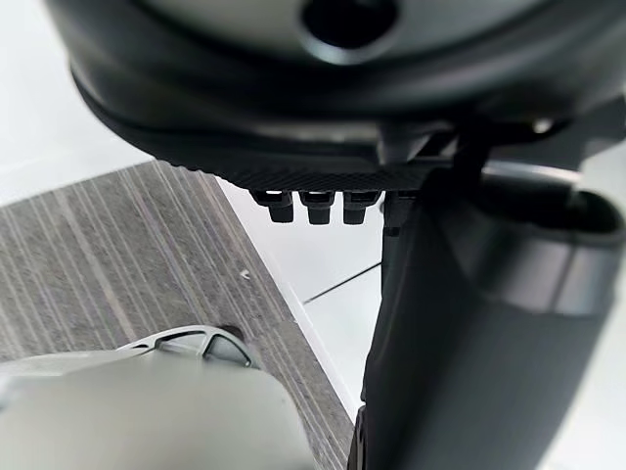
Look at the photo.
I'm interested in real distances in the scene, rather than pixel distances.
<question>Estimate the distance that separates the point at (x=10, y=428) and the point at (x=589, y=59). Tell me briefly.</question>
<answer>approx 19.6 centimetres</answer>
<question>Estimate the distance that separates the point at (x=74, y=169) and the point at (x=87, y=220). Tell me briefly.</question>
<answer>approx 9.2 centimetres</answer>
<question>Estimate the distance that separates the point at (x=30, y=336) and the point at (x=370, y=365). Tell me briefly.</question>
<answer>approx 65.4 centimetres</answer>
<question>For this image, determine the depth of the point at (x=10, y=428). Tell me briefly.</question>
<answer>About 10.8 centimetres from the camera.</answer>
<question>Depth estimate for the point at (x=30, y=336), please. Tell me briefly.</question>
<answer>Depth: 47.9 centimetres.</answer>
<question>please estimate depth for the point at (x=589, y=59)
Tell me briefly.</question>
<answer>The camera is 3.9 centimetres from the point at (x=589, y=59).</answer>
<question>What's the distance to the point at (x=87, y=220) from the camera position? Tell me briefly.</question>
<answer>Estimated at 54.4 centimetres.</answer>
